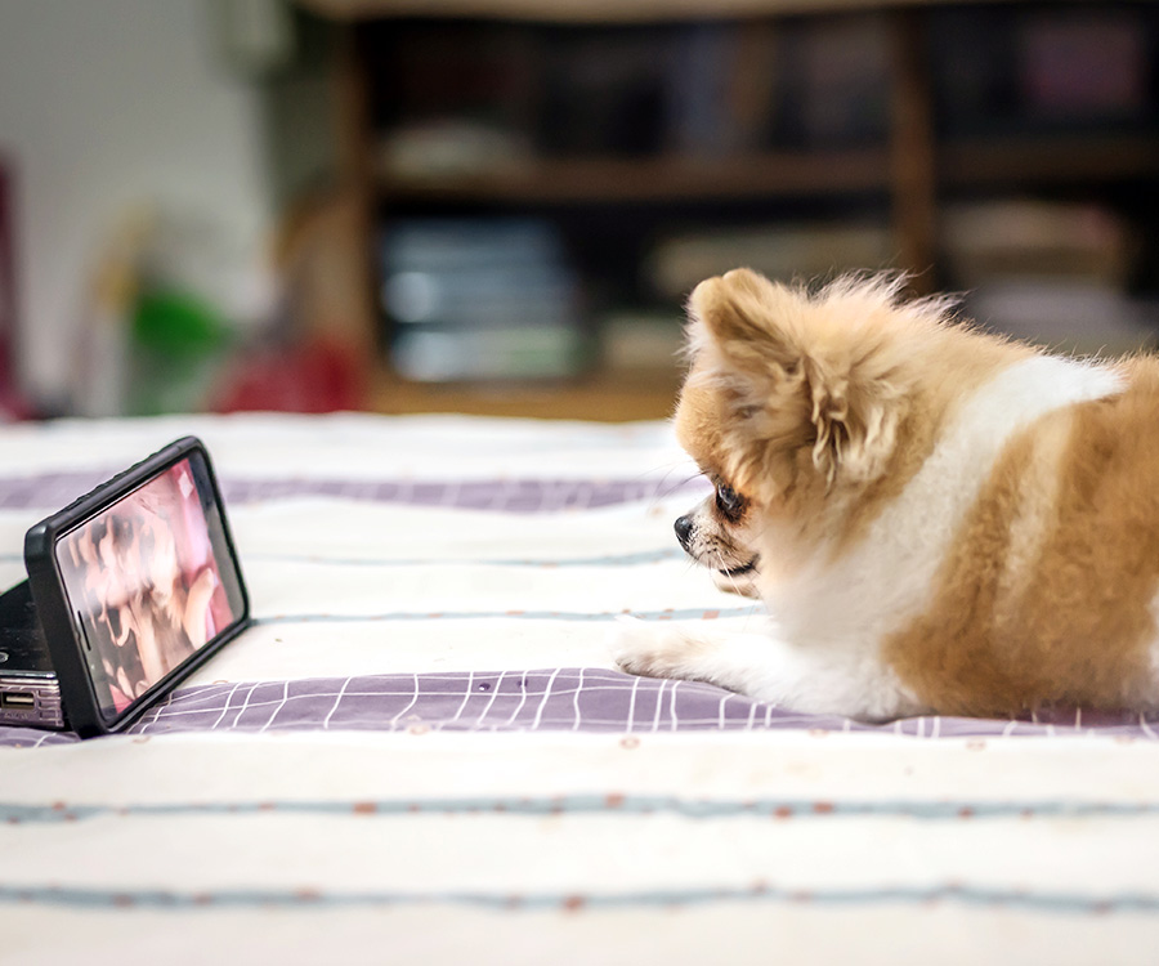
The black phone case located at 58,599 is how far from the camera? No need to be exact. The camera is 65 cm from the black phone case located at 58,599.
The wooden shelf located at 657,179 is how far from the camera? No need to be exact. The camera is 177 cm from the wooden shelf located at 657,179.
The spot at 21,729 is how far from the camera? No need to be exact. The camera is 68 cm from the spot at 21,729.
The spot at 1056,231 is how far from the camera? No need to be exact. The camera is 170 cm from the spot at 1056,231.
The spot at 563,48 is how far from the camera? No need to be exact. The camera is 177 cm from the spot at 563,48.
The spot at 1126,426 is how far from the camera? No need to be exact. The camera is 67 cm from the spot at 1126,426.
